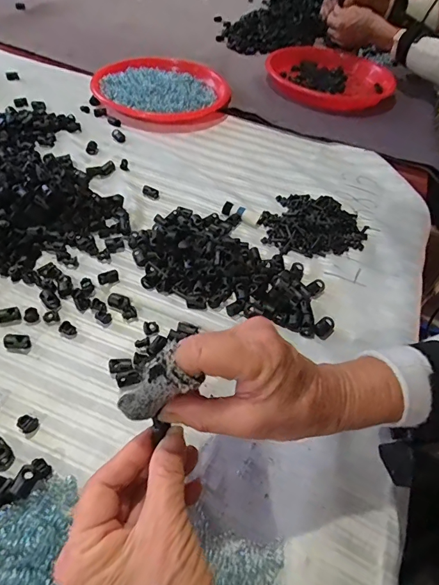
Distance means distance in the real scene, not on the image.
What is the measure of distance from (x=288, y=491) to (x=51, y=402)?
0.201 m

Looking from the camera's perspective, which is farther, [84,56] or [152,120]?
[84,56]

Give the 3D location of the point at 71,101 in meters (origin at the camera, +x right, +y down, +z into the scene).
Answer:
(-0.234, -0.302, 0.638)

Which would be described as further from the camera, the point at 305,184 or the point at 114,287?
the point at 305,184

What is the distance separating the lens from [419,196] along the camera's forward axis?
0.513 metres

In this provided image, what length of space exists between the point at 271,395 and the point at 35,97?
63.4cm

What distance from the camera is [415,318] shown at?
40.6 cm

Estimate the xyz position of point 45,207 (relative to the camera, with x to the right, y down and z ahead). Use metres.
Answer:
(-0.188, -0.091, 0.435)

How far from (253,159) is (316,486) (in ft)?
1.427

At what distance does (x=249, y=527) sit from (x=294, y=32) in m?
0.880

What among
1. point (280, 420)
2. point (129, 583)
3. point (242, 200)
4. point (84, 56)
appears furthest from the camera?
point (84, 56)

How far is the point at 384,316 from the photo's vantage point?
408 millimetres

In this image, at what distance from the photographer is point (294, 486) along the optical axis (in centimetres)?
30.4

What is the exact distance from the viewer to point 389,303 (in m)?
0.418

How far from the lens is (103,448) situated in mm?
312

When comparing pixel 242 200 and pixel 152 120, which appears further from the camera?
pixel 152 120

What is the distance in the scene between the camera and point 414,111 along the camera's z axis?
64.7 centimetres

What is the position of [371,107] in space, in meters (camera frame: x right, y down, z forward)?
(0.250, -0.304, 0.653)

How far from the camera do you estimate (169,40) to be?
0.865 m

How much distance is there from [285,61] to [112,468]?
767 mm

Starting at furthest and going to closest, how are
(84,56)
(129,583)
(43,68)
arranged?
1. (84,56)
2. (43,68)
3. (129,583)

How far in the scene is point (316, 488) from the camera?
302mm

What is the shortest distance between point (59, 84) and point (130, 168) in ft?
0.849
